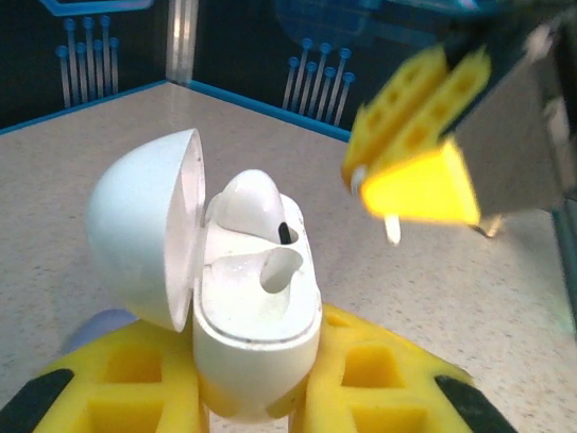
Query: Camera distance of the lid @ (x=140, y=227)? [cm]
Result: Around 5.6 cm.
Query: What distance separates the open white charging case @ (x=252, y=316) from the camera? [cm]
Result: I'd say 5.9 cm.
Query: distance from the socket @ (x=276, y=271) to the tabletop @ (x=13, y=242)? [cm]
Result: Estimated: 39.9 cm.
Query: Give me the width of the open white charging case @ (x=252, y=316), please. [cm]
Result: Looks like 4.3 cm.
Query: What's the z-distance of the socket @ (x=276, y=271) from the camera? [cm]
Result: It's roughly 6.8 cm from the lens.
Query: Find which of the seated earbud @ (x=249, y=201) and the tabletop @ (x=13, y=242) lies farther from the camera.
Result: The tabletop, I'd say.
